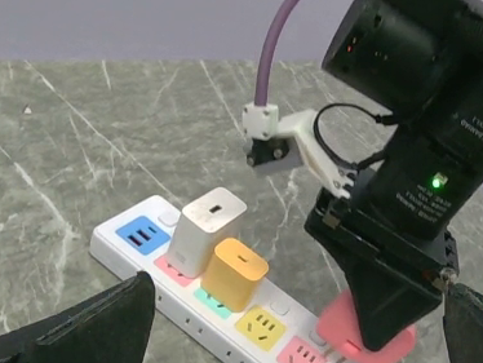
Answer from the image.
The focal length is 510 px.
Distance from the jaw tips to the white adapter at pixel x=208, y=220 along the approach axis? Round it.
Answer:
The white adapter at pixel x=208, y=220 is 18 cm ahead.
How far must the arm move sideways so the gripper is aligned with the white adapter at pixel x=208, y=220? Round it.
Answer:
Something like 8 cm to the left.
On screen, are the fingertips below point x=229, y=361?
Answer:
No.
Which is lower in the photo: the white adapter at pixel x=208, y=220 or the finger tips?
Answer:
In the photo, the finger tips appear lower than the white adapter at pixel x=208, y=220.
